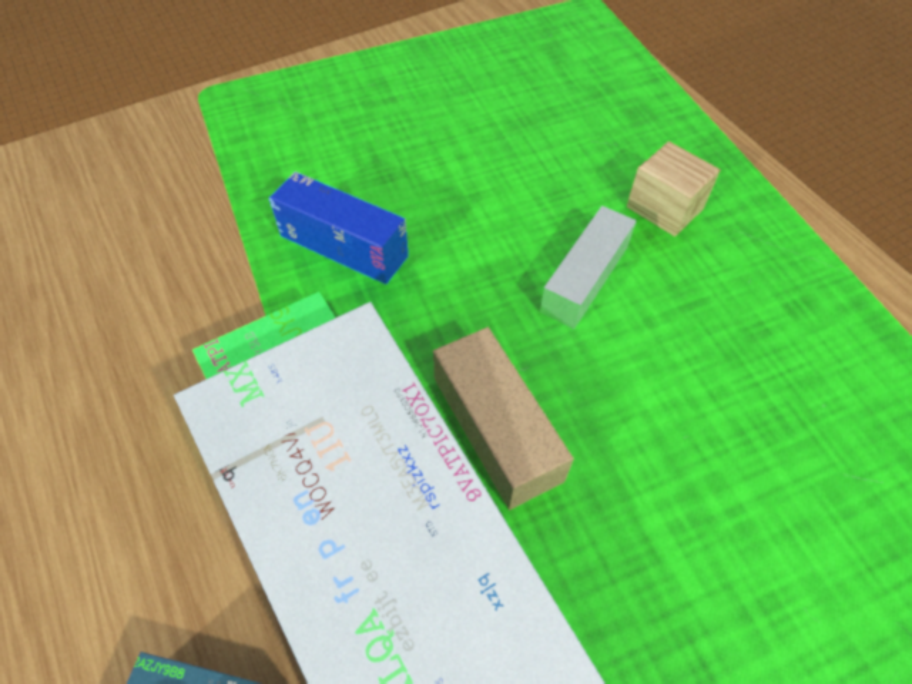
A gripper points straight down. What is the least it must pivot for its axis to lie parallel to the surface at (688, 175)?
90°
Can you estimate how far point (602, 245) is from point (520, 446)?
13.9 centimetres
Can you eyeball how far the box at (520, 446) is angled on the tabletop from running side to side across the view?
63°
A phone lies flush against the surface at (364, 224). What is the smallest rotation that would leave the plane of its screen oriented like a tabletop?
0°
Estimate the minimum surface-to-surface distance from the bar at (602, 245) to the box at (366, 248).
8.8 centimetres
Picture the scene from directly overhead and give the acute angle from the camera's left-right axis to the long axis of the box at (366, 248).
29°
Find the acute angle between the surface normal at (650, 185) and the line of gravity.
90°
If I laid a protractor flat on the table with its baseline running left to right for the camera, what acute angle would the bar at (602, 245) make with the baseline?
58°
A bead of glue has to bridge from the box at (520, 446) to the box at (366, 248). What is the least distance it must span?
7.1 centimetres
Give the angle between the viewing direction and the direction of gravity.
33°
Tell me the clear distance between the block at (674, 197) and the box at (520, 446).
14.6 centimetres
